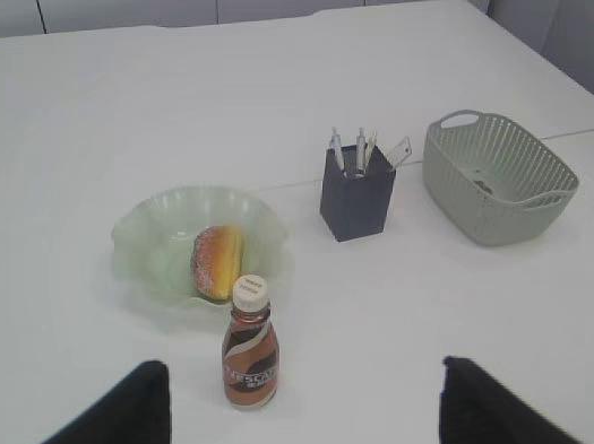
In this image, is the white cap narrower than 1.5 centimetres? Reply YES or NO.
NO
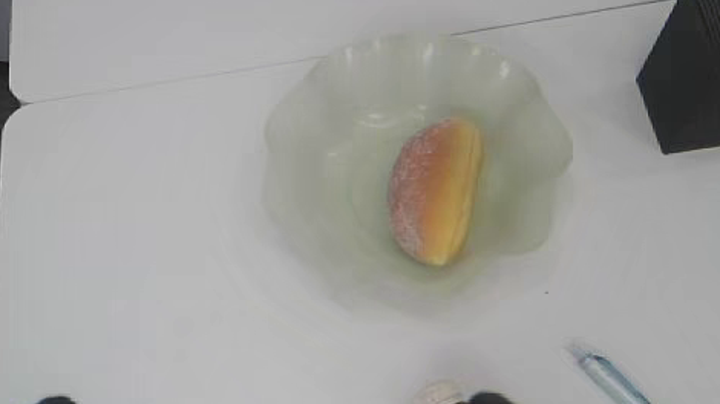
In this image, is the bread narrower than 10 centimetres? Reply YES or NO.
YES
